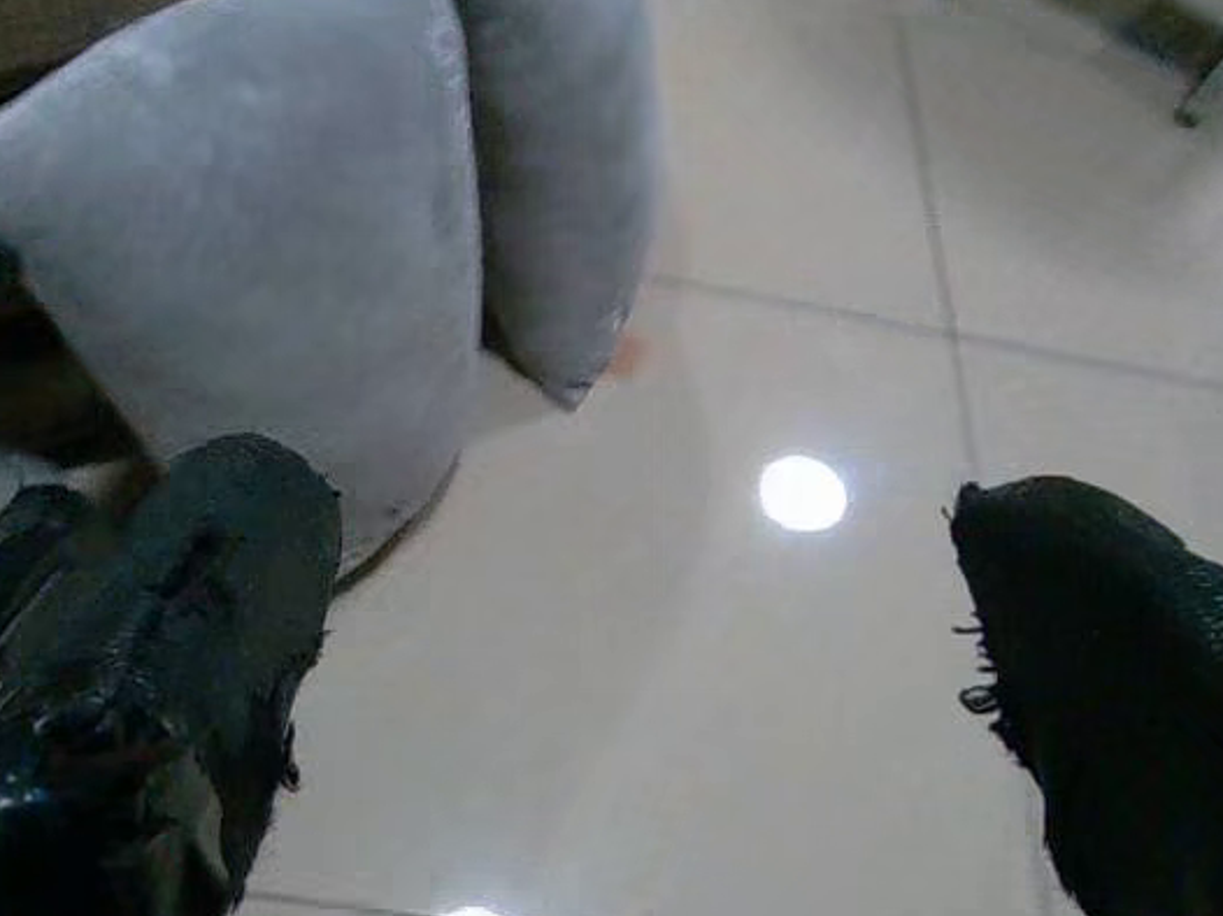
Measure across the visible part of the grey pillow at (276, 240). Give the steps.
Real size ≈ 23.9 cm
Opposite edges: (111, 394), (464, 67)
Size in the image = sqrt((464 - 111)^2 + (394 - 67)^2) = 481 px
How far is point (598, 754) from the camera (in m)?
0.663
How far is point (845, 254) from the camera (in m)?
0.964
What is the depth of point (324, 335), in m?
0.460
